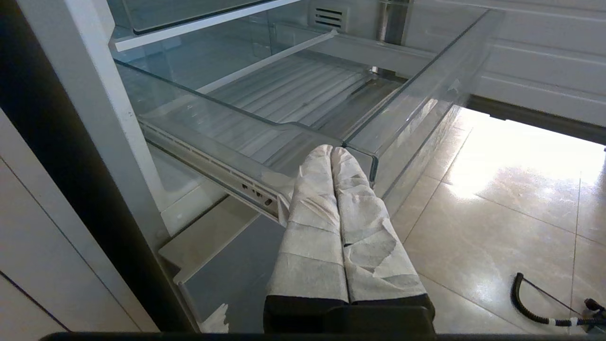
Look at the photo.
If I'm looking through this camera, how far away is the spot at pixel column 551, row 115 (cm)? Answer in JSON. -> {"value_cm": 50.6}
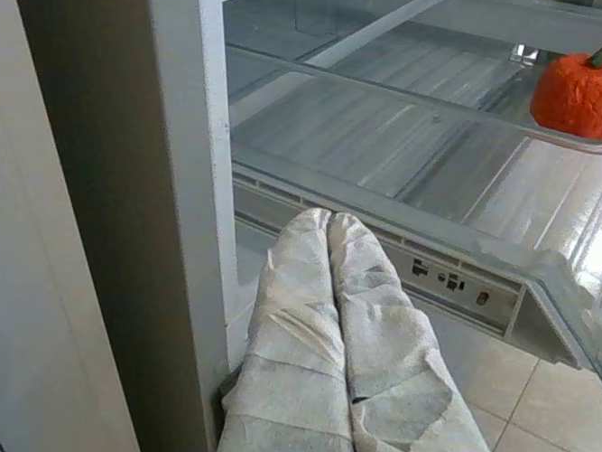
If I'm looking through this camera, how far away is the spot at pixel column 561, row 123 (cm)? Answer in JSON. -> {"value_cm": 48.8}
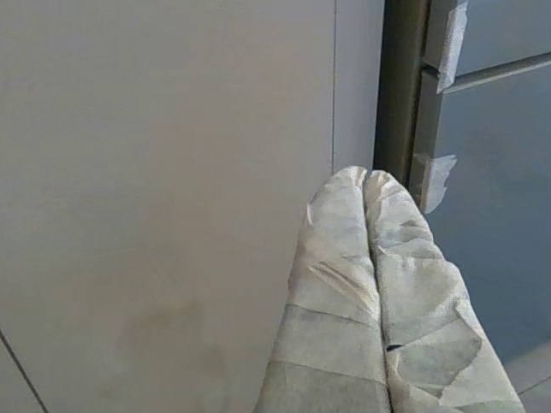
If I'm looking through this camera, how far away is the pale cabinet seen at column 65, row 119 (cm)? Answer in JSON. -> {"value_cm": 54.7}
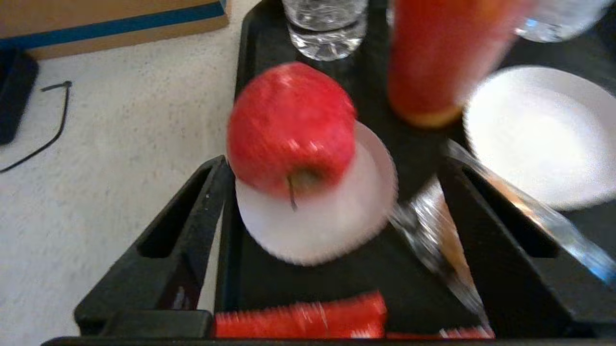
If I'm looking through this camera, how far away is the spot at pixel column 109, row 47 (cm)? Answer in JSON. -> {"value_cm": 30.8}
